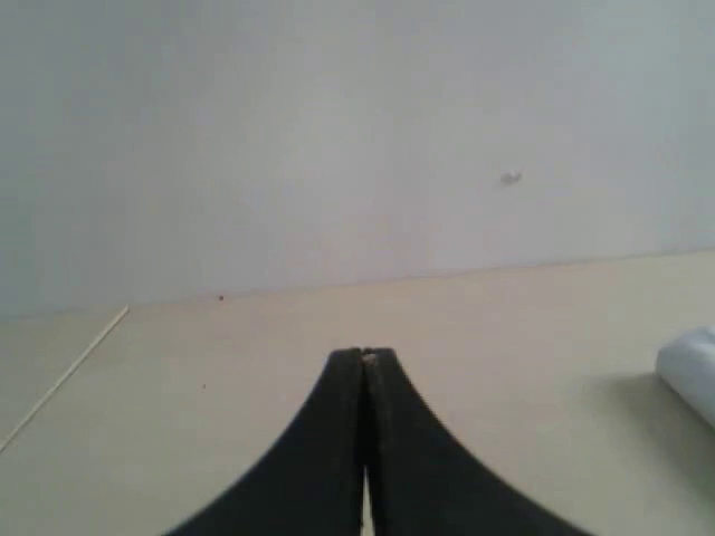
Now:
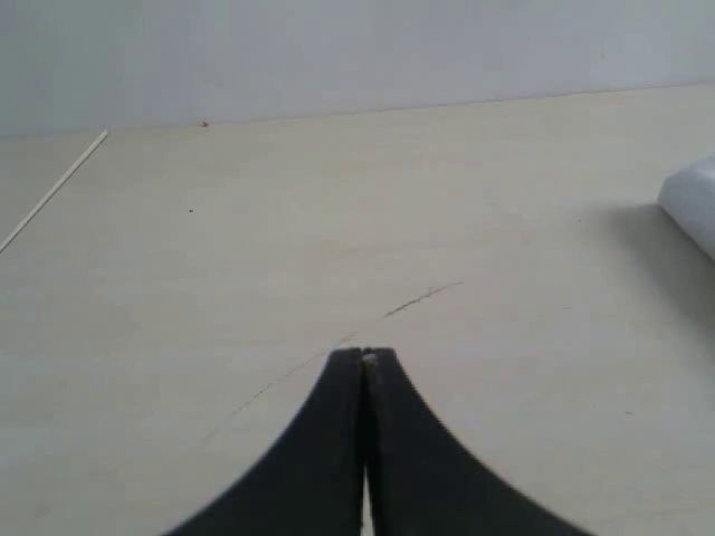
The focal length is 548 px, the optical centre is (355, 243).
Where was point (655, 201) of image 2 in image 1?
[652, 371]
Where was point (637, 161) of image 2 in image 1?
[630, 328]
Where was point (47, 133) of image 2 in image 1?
[73, 310]
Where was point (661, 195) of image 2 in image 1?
[658, 365]
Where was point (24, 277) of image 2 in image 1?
[39, 460]
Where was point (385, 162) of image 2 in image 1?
[391, 331]
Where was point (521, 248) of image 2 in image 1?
[527, 420]
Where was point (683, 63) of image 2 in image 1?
[661, 234]
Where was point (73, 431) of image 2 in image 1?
out of view
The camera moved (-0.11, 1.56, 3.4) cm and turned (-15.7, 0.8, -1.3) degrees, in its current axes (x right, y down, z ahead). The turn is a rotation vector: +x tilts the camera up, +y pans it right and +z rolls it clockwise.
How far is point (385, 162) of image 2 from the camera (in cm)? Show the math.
Same point in image 1: (391, 331)
Lens distortion: small
Without the rotation = (391, 331) rotated by (15.7, -0.8, 1.3) degrees = (383, 181)
Shift in y = 181 - 162 = 19 px
Pixels from centre = 181 - 243 = -62 px
Depth = (focal length * move down - pixels from centre * move ahead) / shift = (548 * 1.56 - (-62) * 3.4) / 19 = (854.88 - (-210.8)) / 19 = 1065.68 / 19 = 56.1 cm
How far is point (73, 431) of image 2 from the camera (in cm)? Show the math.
Same point in image 1: out of view, so can't triangulate
Depth ≈ 33.0 cm
